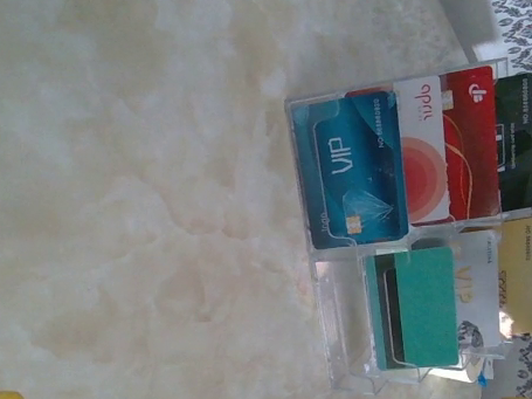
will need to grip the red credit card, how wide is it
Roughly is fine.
29 millimeters
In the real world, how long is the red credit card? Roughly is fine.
89 millimeters
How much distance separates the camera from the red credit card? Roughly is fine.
274 millimeters
